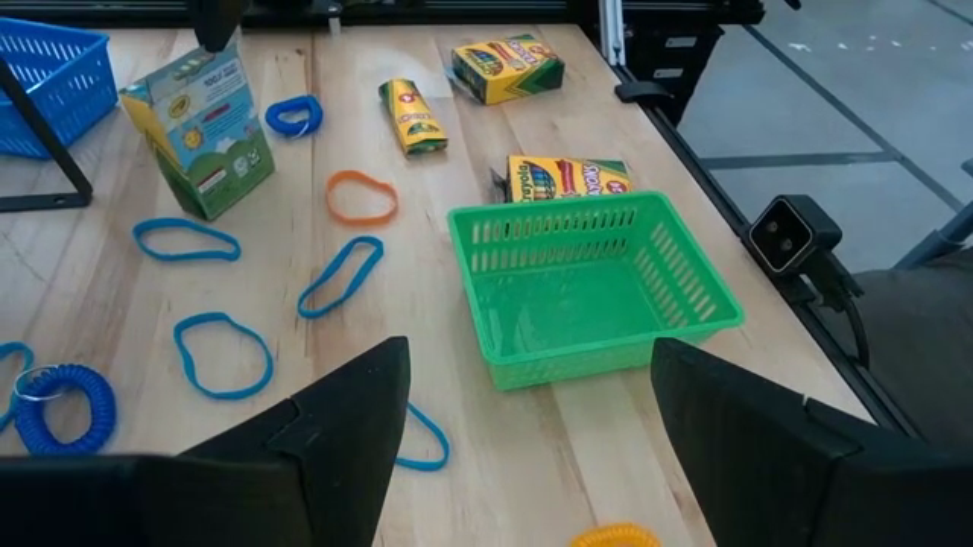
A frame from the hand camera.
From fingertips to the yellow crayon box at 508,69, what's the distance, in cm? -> 44.9 cm
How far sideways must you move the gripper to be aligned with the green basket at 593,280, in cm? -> Right 6.3 cm
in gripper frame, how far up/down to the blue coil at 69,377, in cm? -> Down 8.8 cm
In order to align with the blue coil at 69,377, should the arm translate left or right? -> Left
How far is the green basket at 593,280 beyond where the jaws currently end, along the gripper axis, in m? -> 0.237 m
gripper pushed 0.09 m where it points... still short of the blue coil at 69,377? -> Yep
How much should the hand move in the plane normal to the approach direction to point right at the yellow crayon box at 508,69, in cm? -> Right 0.6 cm / up 8.4 cm
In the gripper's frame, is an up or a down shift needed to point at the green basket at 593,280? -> Down
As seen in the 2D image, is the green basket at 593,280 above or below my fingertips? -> Above
